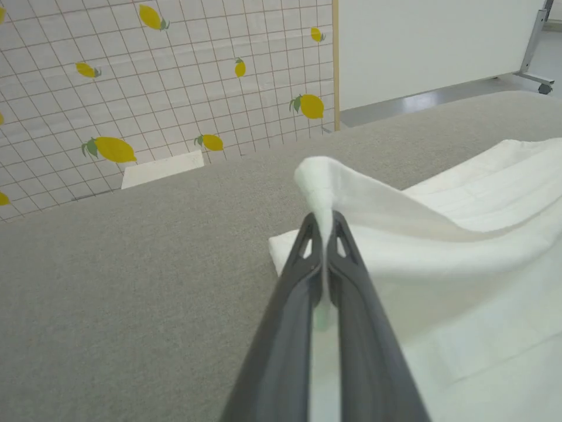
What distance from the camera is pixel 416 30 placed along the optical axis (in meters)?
1.043

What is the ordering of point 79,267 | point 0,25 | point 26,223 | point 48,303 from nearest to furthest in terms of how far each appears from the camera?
1. point 48,303
2. point 79,267
3. point 26,223
4. point 0,25

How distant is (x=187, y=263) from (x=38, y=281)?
15.1 cm

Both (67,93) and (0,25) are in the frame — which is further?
(67,93)

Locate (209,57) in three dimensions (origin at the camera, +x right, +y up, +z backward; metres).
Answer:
(-0.189, 0.406, -0.767)

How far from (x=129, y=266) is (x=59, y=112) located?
26.66 inches

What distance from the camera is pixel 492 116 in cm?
43.3

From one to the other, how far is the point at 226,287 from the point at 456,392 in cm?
18.9

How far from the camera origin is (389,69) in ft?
3.650

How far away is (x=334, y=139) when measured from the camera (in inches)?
17.02

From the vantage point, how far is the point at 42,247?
1.126 feet

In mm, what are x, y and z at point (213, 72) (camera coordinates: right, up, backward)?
(-183, 380, -794)

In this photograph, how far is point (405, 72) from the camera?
3.746ft

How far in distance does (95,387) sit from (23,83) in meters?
0.784

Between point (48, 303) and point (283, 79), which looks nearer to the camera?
point (48, 303)

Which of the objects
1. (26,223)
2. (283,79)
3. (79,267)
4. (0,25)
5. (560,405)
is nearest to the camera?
(560,405)

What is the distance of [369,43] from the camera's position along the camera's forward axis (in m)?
1.022

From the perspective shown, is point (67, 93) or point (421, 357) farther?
point (67, 93)

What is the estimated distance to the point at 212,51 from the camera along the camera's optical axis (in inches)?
29.94

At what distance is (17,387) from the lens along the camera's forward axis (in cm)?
22.5

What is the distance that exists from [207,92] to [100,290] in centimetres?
67.8

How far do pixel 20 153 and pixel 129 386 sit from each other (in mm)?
849

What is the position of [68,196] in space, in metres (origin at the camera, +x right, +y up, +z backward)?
(-0.615, 0.043, -0.887)
